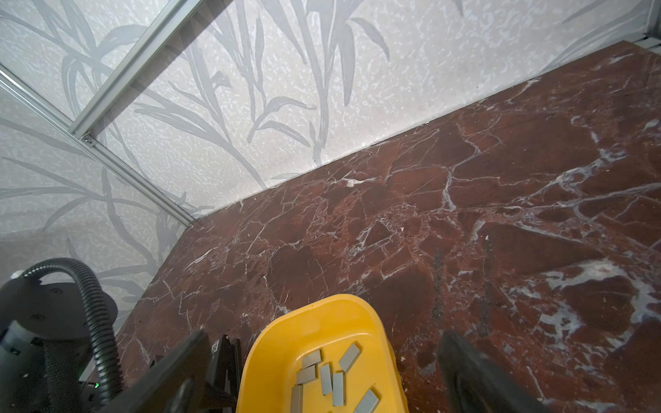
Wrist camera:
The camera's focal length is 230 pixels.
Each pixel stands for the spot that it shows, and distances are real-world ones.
Determine the distance from the spot at pixel <271, 34> to the spot at pixel <317, 152>. No need to be exact. 26 centimetres
Assess if the spot at pixel <94, 14> is at a larger distance from the camera than the spot at pixel <561, 278>. True or false? true
Work out whether the spot at pixel <271, 34> or the spot at pixel <479, 263> is the more distant one. the spot at pixel <271, 34>
Please determine whether the spot at pixel <483, 273> is closer to the camera than the spot at pixel <520, 139>. True or false? true
what depth is the spot at pixel <317, 152> at
No need to be exact. 62 centimetres
